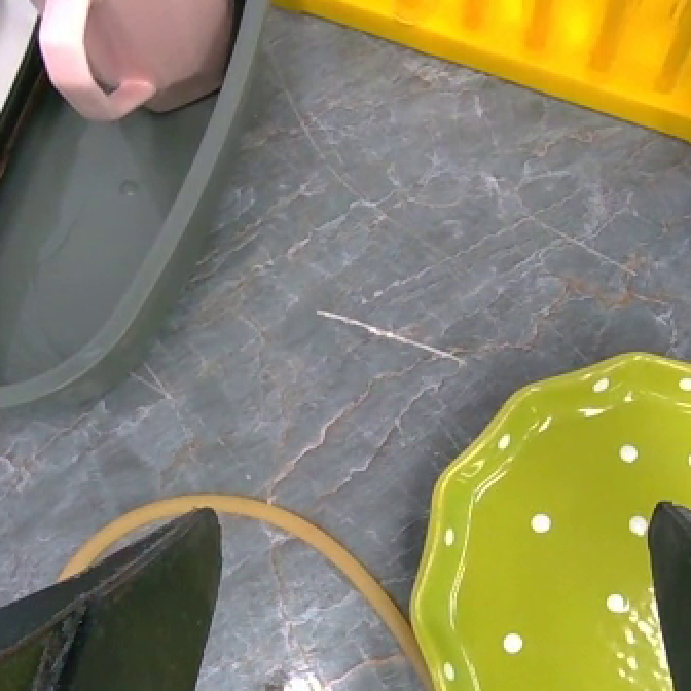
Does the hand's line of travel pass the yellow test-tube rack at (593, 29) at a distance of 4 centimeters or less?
no
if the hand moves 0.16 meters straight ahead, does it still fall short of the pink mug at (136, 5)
yes
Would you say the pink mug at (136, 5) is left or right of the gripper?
left
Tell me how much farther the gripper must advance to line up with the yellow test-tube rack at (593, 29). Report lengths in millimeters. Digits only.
307
